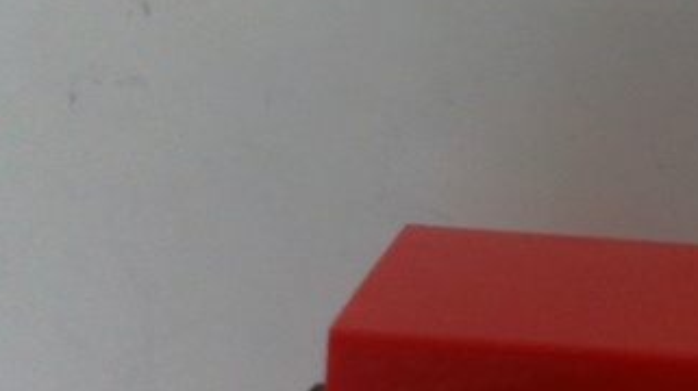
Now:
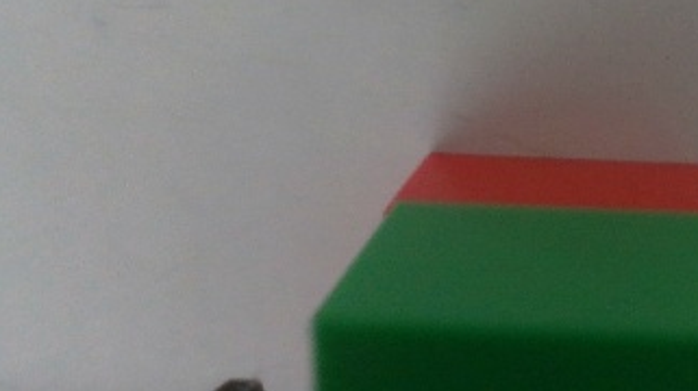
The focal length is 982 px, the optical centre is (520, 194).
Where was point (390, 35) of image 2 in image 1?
[372, 126]
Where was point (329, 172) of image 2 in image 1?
[297, 265]
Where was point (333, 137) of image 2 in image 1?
[305, 229]
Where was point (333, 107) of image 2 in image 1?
[307, 197]
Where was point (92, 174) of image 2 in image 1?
[46, 253]
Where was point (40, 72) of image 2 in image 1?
[1, 142]
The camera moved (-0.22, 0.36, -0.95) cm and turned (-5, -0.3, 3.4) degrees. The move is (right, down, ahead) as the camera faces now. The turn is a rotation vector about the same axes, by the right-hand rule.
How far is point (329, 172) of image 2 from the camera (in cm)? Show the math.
Same point in image 1: (297, 265)
Lens distortion: small
With the camera's turn undone = (297, 265) rotated by (5, 0.3, -3.4) degrees = (305, 192)
Shift in x = 305 - 329 = -24 px
Pixels from centre = 305 - 520 = -215 px
Depth = (focal length * move right - pixels from centre * move ahead) / shift = (982 * (-0.22) - (-215) * (-0.95)) / (-24) = (-216.04 - 204.25) / (-24) = -420.29 / (-24) = 17.5 cm
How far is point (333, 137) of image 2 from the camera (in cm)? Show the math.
Same point in image 1: (305, 229)
Lens distortion: small
With the camera's turn undone = (305, 229) rotated by (5, 0.3, -3.4) degrees = (310, 156)
Shift in x = 310 - 333 = -23 px
Pixels from centre = 310 - 520 = -210 px
Depth = (focal length * move right - pixels from centre * move ahead) / shift = (982 * (-0.22) - (-210) * (-0.95)) / (-23) = (-216.04 - 199.5) / (-23) = -415.54 / (-23) = 18.1 cm
